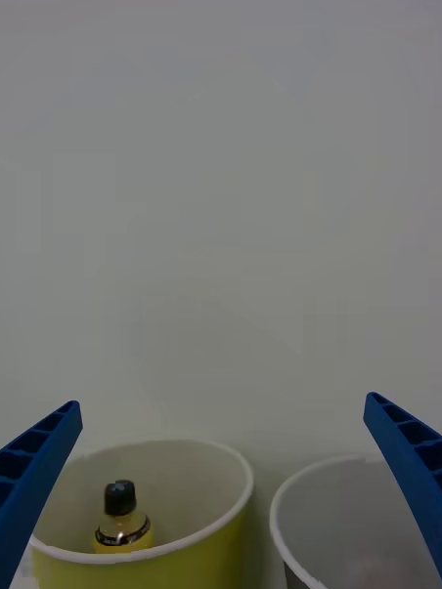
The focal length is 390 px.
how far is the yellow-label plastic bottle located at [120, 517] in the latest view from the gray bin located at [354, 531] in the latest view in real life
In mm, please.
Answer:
I'd say 209 mm.
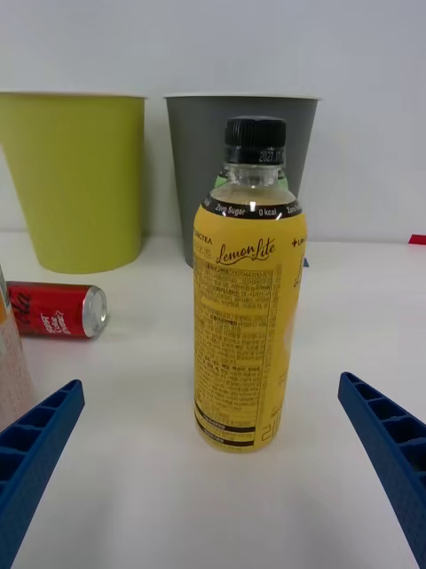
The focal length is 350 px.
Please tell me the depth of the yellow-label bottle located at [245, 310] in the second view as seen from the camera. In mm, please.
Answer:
The depth is 185 mm.
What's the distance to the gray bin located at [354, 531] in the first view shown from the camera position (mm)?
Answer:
I'd say 339 mm.
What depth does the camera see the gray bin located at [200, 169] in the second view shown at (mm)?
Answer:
Its depth is about 432 mm.
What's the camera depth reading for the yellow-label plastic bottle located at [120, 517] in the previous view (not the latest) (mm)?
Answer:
It's 336 mm away.
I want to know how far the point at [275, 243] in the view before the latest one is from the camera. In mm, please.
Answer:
Approximately 383 mm.
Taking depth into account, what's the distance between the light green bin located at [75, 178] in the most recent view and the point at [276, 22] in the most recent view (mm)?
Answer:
roughly 361 mm
